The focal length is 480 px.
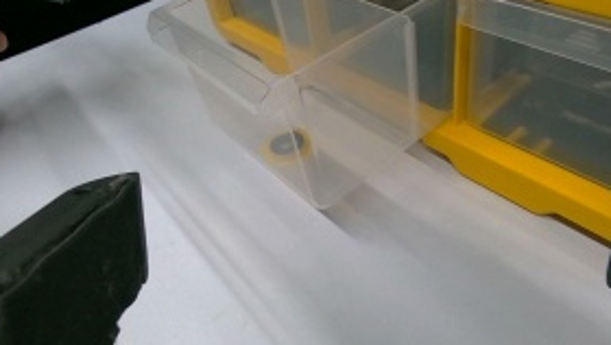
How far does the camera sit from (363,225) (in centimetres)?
25.1

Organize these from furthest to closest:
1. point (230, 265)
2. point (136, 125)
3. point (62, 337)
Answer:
1. point (136, 125)
2. point (230, 265)
3. point (62, 337)

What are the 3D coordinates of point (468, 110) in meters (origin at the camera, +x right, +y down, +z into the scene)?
(0.088, -0.034, 0.252)

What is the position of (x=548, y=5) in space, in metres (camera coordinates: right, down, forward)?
(0.095, -0.065, 0.177)

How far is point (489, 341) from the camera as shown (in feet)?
0.639

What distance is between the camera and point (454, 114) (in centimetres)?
25.6

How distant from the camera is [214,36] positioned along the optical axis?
0.903 ft

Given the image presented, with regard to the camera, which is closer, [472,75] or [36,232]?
[36,232]

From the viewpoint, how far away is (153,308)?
241mm

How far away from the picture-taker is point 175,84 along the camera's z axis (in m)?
0.396

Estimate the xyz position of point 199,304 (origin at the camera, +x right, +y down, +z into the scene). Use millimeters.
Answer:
(-51, 64, 238)

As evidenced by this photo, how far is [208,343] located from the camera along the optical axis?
22.2 cm

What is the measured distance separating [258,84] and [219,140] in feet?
0.503

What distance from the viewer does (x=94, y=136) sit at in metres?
0.362

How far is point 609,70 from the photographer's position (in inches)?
6.56

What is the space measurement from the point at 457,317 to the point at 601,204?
0.270 ft

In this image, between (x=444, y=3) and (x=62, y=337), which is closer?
(x=62, y=337)

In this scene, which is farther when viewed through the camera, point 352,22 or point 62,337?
point 352,22

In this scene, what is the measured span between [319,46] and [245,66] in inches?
3.82

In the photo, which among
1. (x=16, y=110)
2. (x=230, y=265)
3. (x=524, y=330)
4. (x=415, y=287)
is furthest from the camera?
(x=16, y=110)

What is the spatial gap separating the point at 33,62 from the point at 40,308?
1.626 ft

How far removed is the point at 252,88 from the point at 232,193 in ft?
0.382

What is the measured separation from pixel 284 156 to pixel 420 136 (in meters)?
0.075
